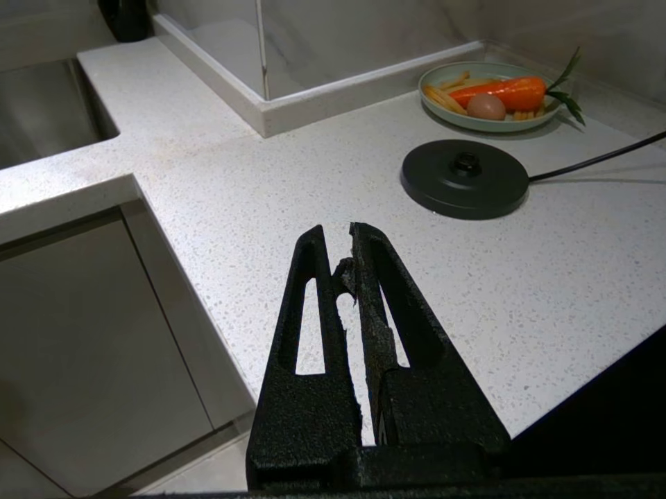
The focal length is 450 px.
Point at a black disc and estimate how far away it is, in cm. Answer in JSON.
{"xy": [463, 177], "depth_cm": 50.9}
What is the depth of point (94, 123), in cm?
96.5
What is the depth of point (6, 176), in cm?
56.4
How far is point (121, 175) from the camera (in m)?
0.56
